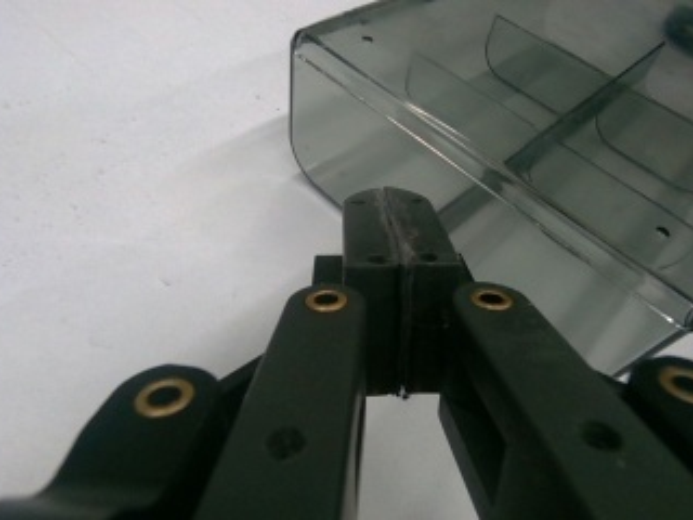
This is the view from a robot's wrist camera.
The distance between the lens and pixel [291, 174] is 0.167m.
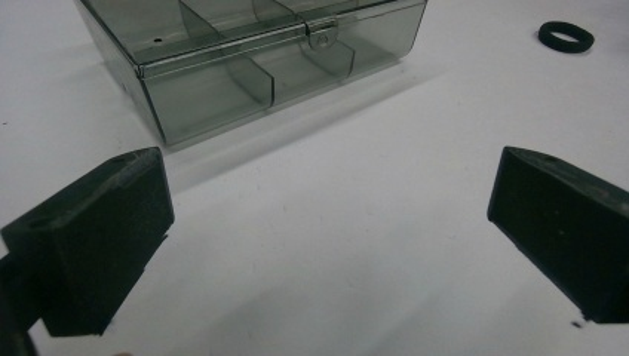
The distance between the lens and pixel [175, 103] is 0.144m.
